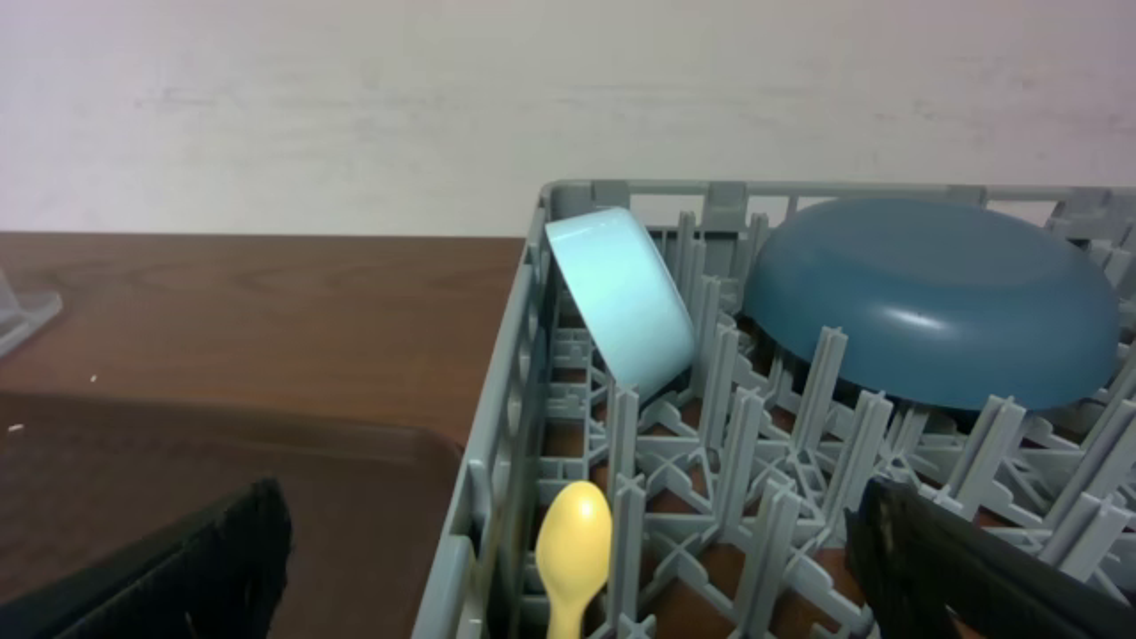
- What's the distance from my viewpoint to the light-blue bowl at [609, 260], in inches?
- about 11.5 inches
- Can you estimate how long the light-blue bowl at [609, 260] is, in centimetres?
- about 9.9 centimetres
